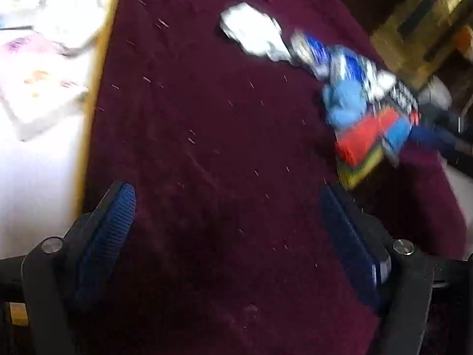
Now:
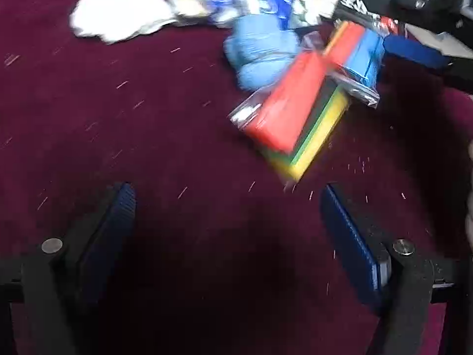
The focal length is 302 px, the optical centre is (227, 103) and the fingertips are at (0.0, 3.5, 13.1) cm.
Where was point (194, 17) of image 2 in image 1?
[303, 62]
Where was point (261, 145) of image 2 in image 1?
[341, 158]
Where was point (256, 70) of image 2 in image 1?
[341, 114]
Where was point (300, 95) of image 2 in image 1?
[366, 139]
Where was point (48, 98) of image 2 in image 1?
[198, 74]
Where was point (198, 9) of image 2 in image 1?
[308, 57]
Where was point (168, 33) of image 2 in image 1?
[283, 66]
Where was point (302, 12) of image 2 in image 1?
[367, 90]
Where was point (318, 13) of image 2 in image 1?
[374, 93]
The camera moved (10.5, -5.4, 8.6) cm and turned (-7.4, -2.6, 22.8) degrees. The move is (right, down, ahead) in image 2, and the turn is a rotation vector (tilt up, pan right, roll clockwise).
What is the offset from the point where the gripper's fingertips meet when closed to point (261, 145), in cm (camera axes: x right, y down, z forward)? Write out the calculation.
Match in image 1: (341, 158)
Lens distortion: too large to triangulate
Estimated depth ≈ 19.4 cm
Right of the camera = (x - centre x) × depth / focal length = (261 - 227) × 19.4 / 302 = 2.2 cm
Down from the camera = (y - centre y) × depth / focal length = (145 - 103) × 19.4 / 302 = 2.7 cm
Offset = (right, down, depth) - fingertips = (2.2, 2.7, 19.4) - (0.0, 3.5, 13.1) = (2.2, -0.8, 6.3) cm
Between the fingers? no
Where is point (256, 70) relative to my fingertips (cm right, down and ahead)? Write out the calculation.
Match in image 1: (341, 114)
Lens distortion: too large to triangulate
Estimated depth ≈ 21.6 cm
Right of the camera = (x - centre x) × depth / focal length = (256 - 227) × 21.6 / 302 = 2.1 cm
Down from the camera = (y - centre y) × depth / focal length = (70 - 103) × 21.6 / 302 = -2.4 cm
Offset = (right, down, depth) - fingertips = (2.1, -2.4, 21.6) - (0.0, 3.5, 13.1) = (2.1, -5.9, 8.5) cm
Between the fingers? no
